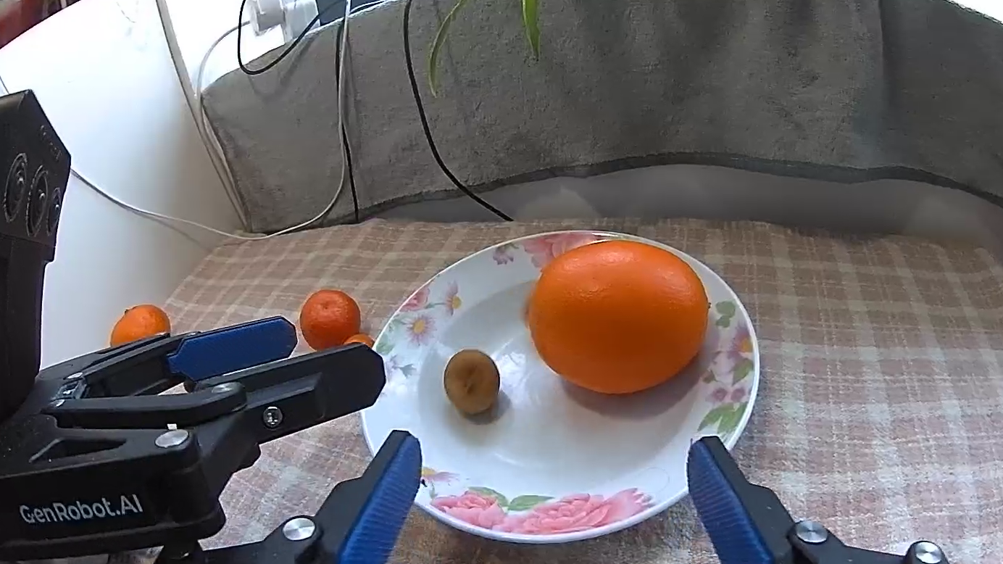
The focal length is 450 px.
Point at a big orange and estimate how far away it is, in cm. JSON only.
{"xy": [618, 313], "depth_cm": 16.8}
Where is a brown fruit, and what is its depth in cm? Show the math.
Position in the image: (469, 375)
Edge pixels: (471, 349), (471, 415)
Size in pixels = 415 - 349 = 66 px
Physical size ≈ 3.0 cm
Distance = focal length × physical size / size in pixels = 450 × 3.0 / 66 = 20.5 cm
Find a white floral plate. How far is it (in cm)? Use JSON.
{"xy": [566, 463], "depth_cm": 18.0}
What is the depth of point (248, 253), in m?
0.415
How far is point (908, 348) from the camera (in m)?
0.192
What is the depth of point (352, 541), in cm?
6.8
